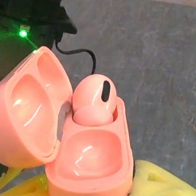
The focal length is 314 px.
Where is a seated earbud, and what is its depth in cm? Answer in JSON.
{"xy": [91, 102], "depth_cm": 9.9}
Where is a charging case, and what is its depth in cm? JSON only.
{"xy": [89, 191], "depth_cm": 6.7}
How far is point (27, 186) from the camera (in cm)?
8.0
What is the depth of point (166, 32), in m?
0.666
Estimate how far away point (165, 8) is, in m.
0.763
